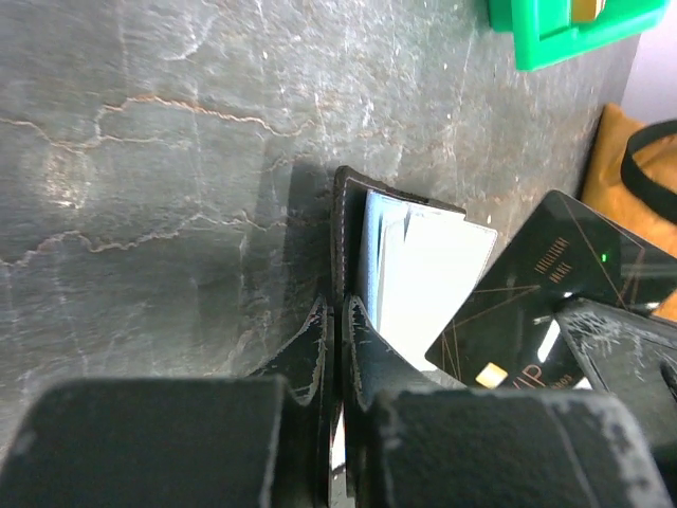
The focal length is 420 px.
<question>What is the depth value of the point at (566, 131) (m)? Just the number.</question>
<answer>0.428</answer>
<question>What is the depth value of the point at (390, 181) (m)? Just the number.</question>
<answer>0.196</answer>
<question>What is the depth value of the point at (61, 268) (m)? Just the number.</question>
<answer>0.098</answer>
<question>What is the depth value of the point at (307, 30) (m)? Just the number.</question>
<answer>0.136</answer>
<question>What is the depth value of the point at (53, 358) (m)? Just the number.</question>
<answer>0.101</answer>
